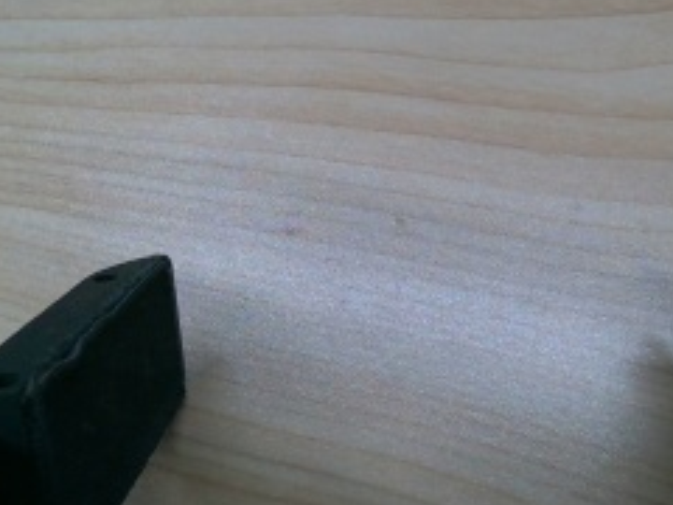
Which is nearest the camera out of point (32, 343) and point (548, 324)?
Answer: Point (32, 343)
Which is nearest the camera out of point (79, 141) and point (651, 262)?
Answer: Point (651, 262)
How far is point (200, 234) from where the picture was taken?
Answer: 116 mm
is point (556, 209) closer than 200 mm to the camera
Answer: Yep
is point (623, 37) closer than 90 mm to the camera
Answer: Nope
